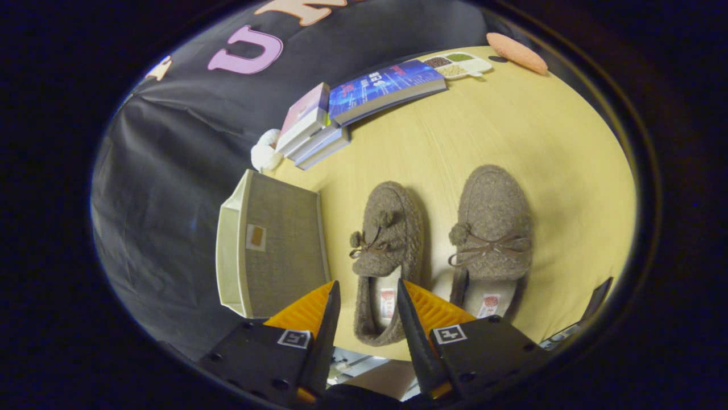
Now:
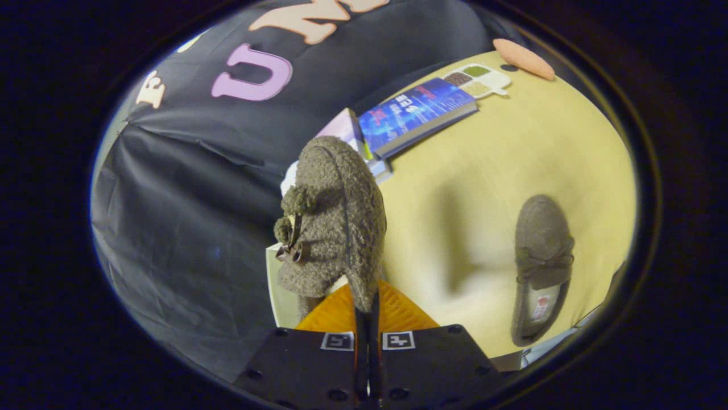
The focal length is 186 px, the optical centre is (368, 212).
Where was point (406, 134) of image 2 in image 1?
[365, 104]
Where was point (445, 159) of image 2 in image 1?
[401, 130]
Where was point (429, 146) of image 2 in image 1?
[389, 119]
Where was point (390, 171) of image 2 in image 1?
[348, 139]
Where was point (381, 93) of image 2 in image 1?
[363, 72]
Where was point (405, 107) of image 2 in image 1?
[373, 81]
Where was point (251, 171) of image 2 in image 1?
[229, 139]
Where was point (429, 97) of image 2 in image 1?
[399, 74]
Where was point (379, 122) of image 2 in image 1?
[345, 93]
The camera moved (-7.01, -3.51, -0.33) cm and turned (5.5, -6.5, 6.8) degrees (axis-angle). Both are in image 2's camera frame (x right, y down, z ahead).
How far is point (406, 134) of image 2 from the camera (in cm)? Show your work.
In image 1: (365, 104)
Lens distortion: too large to triangulate
Depth by eye ≈ 34.1 cm
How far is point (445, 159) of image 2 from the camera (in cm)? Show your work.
In image 1: (401, 130)
Lens distortion: too large to triangulate
Depth by eye ≈ 32.9 cm
